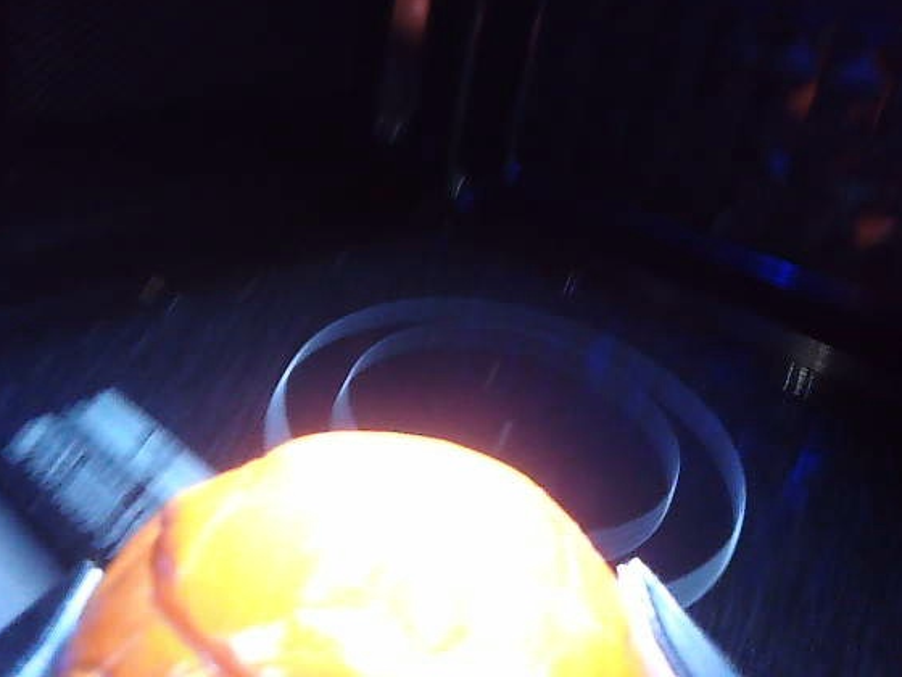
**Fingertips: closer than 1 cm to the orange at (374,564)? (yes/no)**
no

